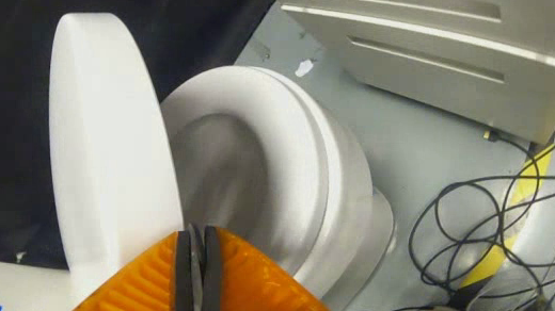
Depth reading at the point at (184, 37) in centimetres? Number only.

101.0

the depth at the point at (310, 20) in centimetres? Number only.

49.7

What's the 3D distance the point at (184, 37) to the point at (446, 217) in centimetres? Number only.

93.2

